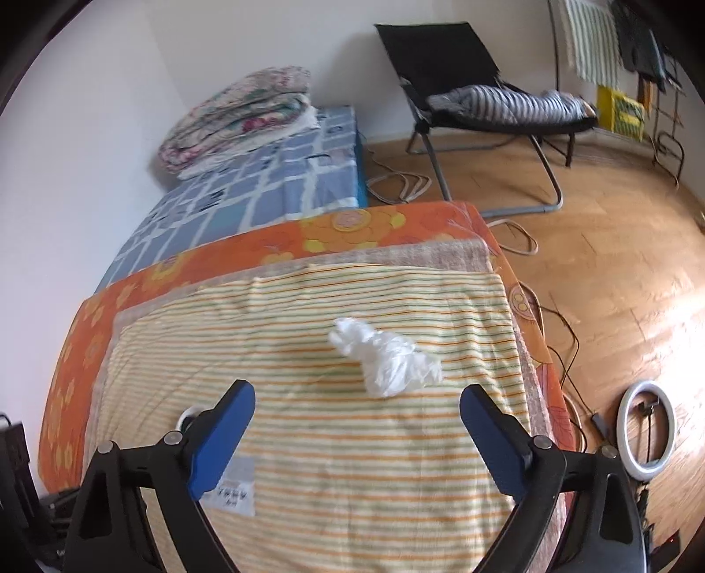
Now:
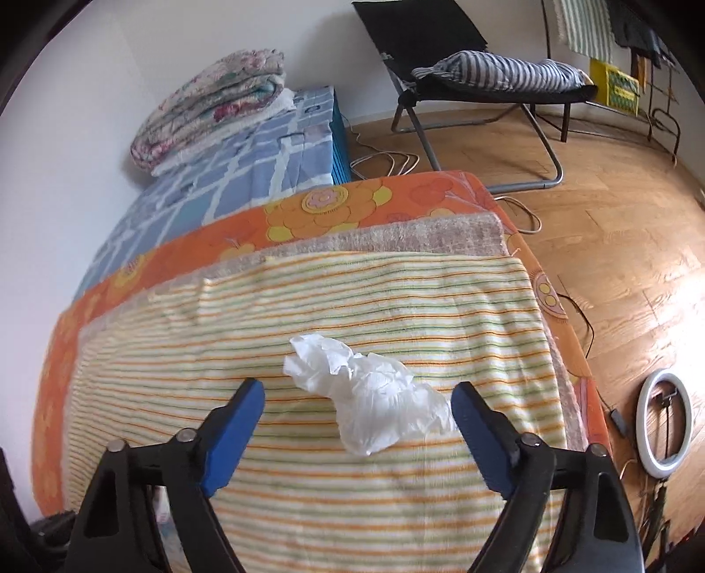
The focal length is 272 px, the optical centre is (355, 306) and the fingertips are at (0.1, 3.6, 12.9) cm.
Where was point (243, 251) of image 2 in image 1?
[284, 258]
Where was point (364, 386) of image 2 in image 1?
[384, 350]
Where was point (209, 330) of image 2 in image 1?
[259, 317]
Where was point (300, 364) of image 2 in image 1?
[341, 336]
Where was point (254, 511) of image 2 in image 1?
[294, 450]
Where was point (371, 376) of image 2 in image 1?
[388, 344]
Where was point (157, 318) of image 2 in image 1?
[207, 306]
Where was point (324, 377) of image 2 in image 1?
[357, 345]
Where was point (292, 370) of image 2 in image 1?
[335, 339]
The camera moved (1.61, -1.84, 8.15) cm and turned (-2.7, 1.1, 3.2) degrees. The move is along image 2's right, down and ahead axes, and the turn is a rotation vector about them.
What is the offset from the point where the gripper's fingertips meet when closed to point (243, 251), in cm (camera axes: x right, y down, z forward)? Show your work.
Match in image 1: (284, 258)
Lens distortion: too large to triangulate
Estimated depth: about 30.5 cm
Right of the camera: about -13.6 cm
Down from the camera: about -6.6 cm
Offset = (right, down, depth) - fingertips = (-13.6, -6.6, 30.5) - (0.1, 3.6, 12.9) = (-13.7, -10.2, 17.6) cm
If I closed now, would that point be between the fingertips? no
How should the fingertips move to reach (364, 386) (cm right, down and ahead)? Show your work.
Match in image 1: (384, 350)
Lens distortion: small
Corrected for the turn = (384, 350) rotated by (2.7, -1.1, -3.2) degrees = (381, 335)
Shift in y = 335 - 386 = -51 px
Pixels from centre = 335 - 306 = 29 px
Depth = (focal length * move down - pixels from centre * move ahead) / shift = (272 * (-1.84) - 29 * 8.15) / (-51) = (-500.48 - 236.35) / (-51) = -736.83 / (-51) = 14.4 cm
Right of the camera: about 0.5 cm
Down from the camera: about 4.4 cm
Offset = (right, down, depth) - fingertips = (0.5, 4.4, 14.4) - (0.1, 3.6, 12.9) = (0.4, 0.8, 1.5) cm
If I closed now, would that point be between the fingertips? maybe
